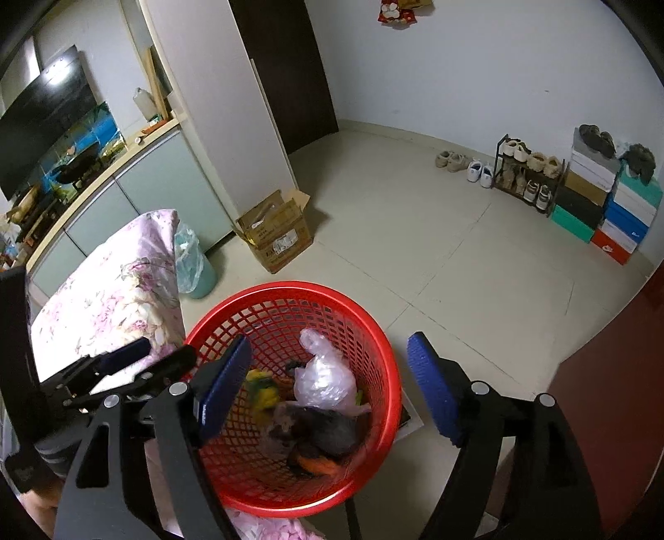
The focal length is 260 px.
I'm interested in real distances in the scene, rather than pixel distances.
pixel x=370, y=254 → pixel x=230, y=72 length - 97.5 centimetres
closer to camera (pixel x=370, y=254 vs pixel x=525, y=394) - pixel x=525, y=394
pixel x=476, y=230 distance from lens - 107.4 centimetres
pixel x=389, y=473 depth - 58.2 centimetres
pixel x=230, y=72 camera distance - 68.9 centimetres
